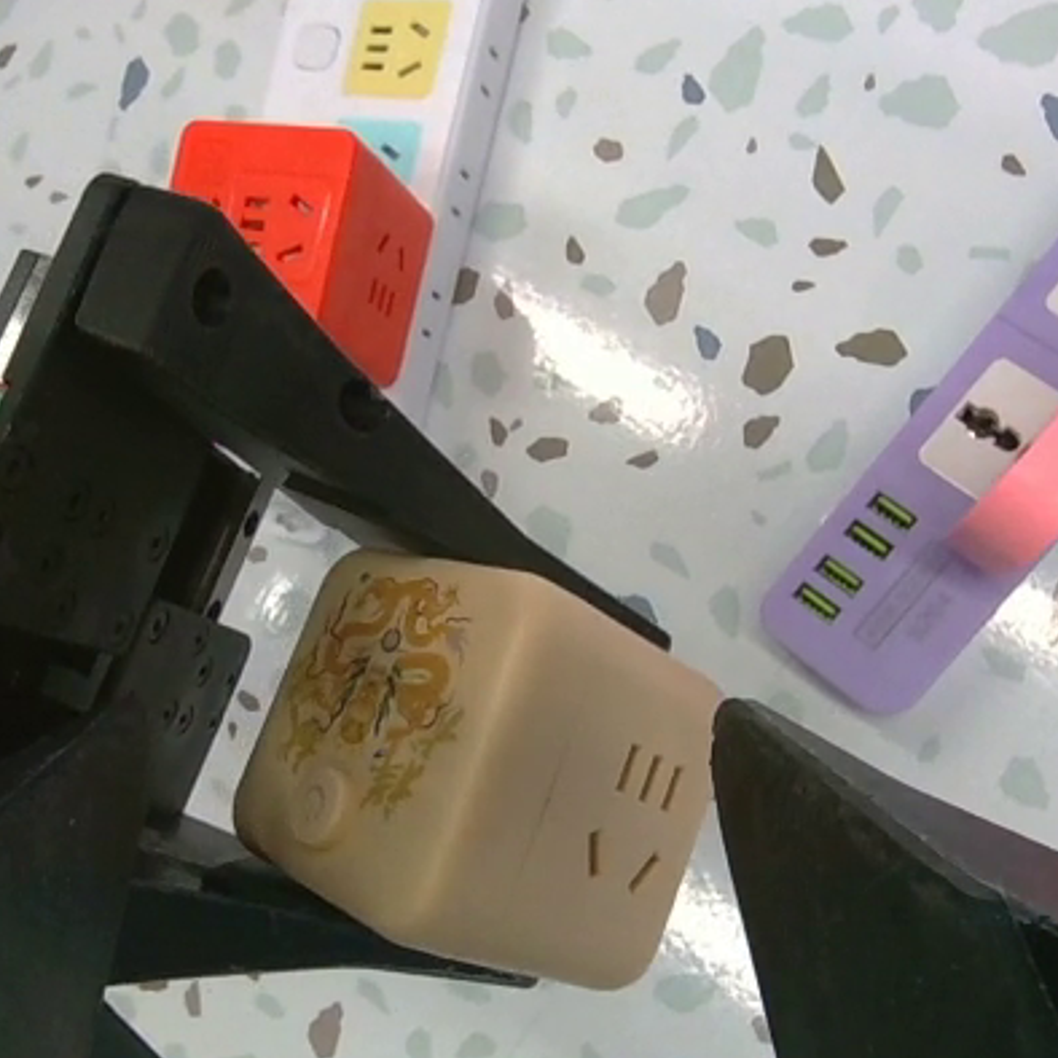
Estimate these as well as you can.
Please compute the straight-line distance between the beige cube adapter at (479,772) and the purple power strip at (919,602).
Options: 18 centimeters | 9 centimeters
18 centimeters
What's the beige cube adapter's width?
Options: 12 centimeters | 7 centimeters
7 centimeters
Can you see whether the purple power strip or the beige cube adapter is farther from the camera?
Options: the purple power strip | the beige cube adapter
the purple power strip
